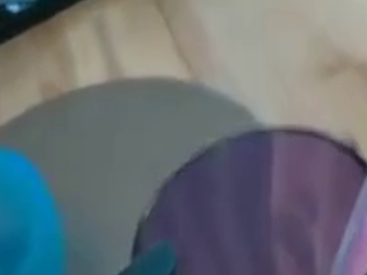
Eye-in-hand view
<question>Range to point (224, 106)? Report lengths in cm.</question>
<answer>48.7 cm.</answer>
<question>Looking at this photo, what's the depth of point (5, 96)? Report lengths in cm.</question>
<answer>62.9 cm.</answer>
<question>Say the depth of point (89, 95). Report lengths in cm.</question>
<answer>57.3 cm.</answer>
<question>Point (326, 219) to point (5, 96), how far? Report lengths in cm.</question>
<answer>46.1 cm.</answer>
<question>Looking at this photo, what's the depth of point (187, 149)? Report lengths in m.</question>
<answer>0.472 m.</answer>
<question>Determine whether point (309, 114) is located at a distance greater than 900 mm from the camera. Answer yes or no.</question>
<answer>No.</answer>
